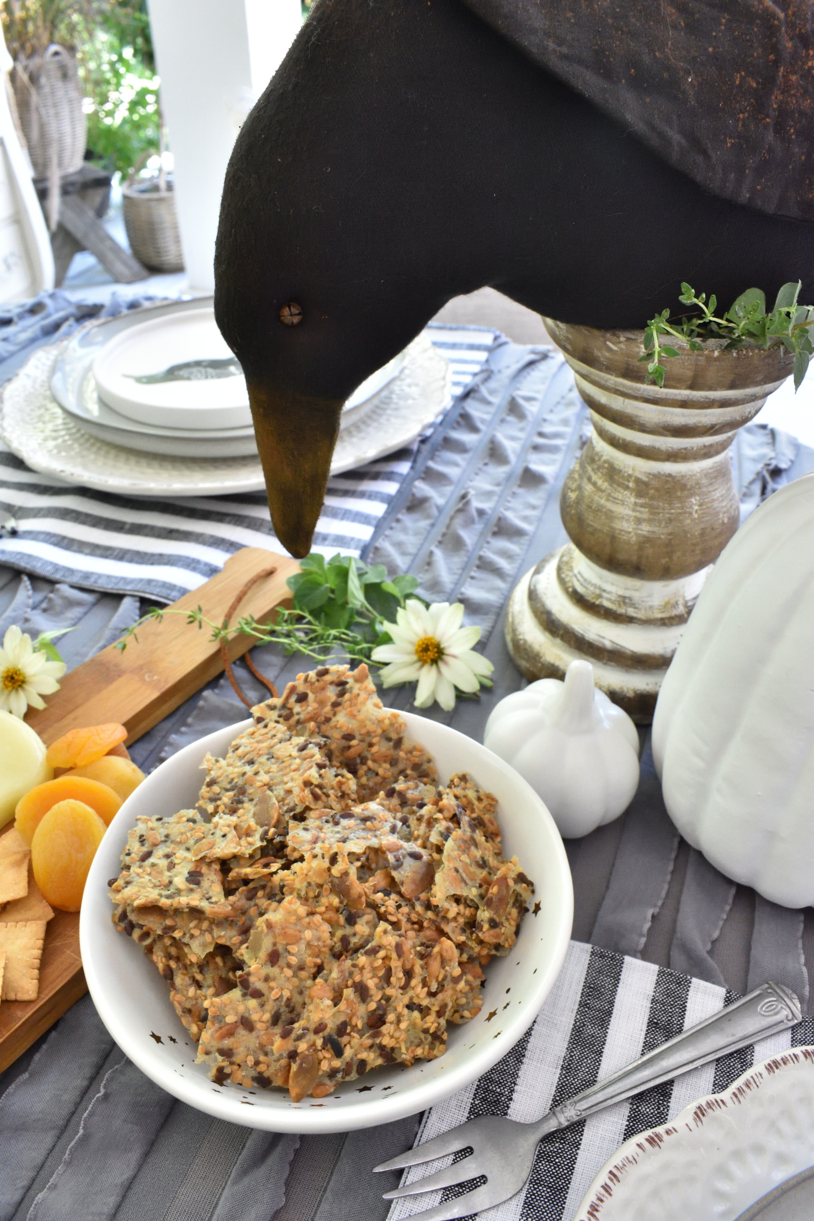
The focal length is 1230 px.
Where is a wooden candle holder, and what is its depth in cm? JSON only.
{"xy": [637, 509], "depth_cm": 49.6}
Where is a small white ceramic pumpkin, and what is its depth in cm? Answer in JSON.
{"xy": [569, 747], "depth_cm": 46.1}
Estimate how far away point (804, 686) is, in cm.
40.4
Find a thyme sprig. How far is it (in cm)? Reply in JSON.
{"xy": [316, 612], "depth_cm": 58.3}
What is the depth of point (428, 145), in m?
0.358
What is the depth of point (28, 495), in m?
0.683
